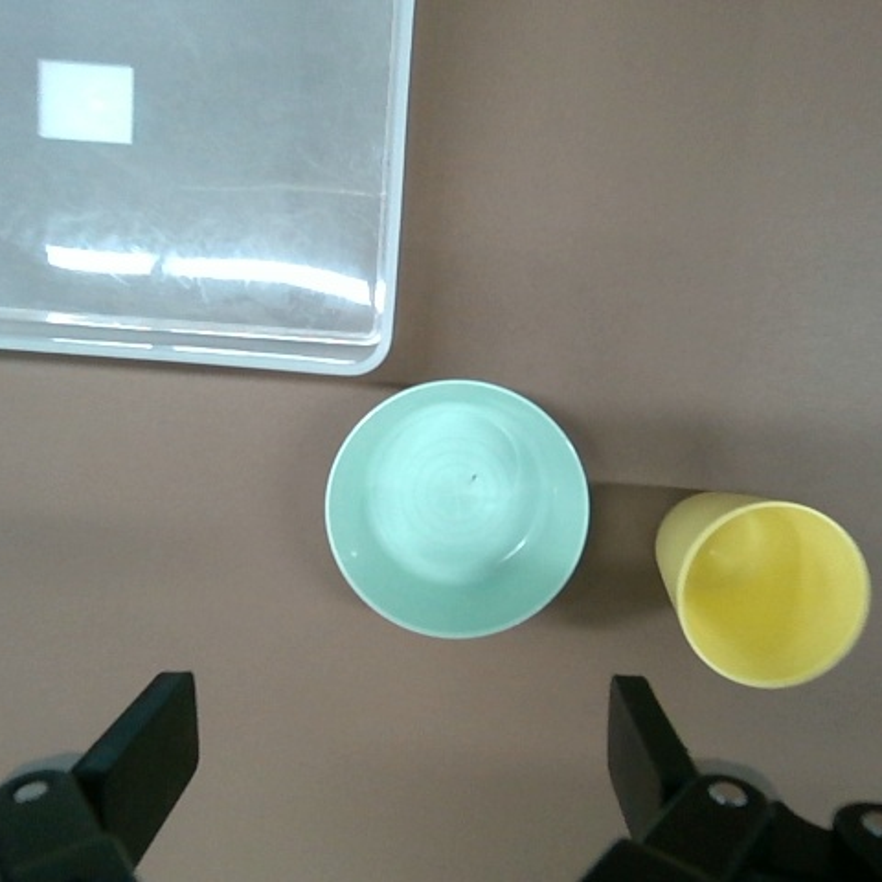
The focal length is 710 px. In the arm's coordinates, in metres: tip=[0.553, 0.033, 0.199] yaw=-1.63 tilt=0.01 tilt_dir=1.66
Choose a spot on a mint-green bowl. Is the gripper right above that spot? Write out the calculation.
Mint-green bowl: pixel (460, 486)
Spot straight below the gripper: (431, 534)
Gap right in the picture ≈ 0.016 m
Gap up in the picture ≈ 0.025 m
Picture right, in the arm's axes = (cos(yaw), sin(yaw)) = (cos(-1.63), sin(-1.63)) = (-0.059, -0.998)
Picture up, in the arm's axes = (-sin(yaw), cos(yaw)) = (0.998, -0.059)
Move = gap right * picture right + gap up * picture up = 0.016 * (-0.059, -0.998) + 0.025 * (0.998, -0.059) = (0.024, -0.017) m
New position = tip + move = (0.553, 0.033) + (0.024, -0.017) = (0.577, 0.016) m
Length of the move = sqrt(0.024^2 + (-0.017)^2) = 0.029 m
Lined up (within 0.02 m)? 0.029 >= 0.02, so no
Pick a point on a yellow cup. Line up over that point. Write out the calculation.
Yellow cup: pixel (765, 577)
Spot straight below the gripper: (431, 534)
Gap right in the picture ≈ 0.167 m
Gap up in the picture ≈ -0.023 m
Picture right, in the arm's axes = (cos(yaw), sin(yaw)) = (cos(-1.63), sin(-1.63)) = (-0.059, -0.998)
Picture up, in the arm's axes = (-sin(yaw), cos(yaw)) = (0.998, -0.059)
Move = gap right * picture right + gap up * picture up = 0.167 * (-0.059, -0.998) + (-0.023) * (0.998, -0.059) = (-0.033, -0.165) m
New position = tip + move = (0.553, 0.033) + (-0.033, -0.165) = (0.520, -0.132) m
Length of the move = sqrt((-0.033)^2 + (-0.165)^2) = 0.168 m
Lined up already (within 0.02 m)? 0.168 >= 0.02, so no
